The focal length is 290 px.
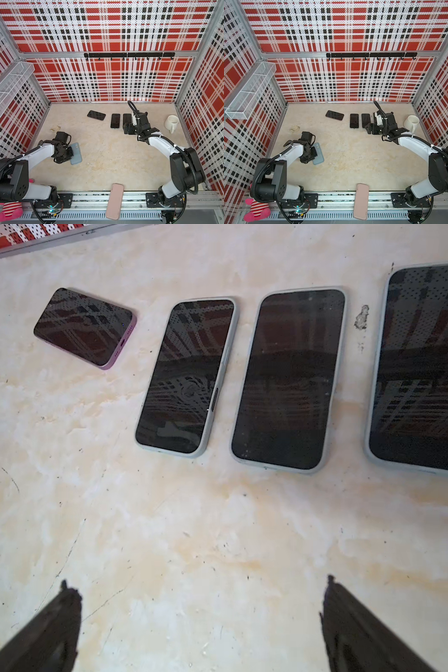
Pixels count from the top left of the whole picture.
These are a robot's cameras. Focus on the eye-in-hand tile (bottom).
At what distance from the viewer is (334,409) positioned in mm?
229

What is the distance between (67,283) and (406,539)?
0.467 meters

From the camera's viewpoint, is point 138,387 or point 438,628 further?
point 138,387

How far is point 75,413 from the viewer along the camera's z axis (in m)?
0.308

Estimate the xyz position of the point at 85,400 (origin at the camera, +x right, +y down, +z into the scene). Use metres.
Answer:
(-0.157, -0.049, 0.308)

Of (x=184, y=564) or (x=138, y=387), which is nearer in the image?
(x=184, y=564)

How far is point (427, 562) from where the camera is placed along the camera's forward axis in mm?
188

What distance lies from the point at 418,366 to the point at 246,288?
0.543 feet

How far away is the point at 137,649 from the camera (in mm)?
220

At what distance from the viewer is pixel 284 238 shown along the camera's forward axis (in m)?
0.290

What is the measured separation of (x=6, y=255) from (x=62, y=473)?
47.0 centimetres

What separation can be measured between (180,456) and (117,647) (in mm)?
155

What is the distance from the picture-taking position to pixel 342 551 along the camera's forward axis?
0.202 m

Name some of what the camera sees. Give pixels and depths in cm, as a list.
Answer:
- phones (286, 379): 23.6 cm

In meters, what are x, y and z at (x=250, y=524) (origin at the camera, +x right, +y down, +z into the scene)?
(0.020, 0.055, 0.223)

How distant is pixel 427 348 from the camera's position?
0.212 meters

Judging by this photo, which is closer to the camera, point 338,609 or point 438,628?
point 338,609

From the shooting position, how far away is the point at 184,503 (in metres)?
0.243
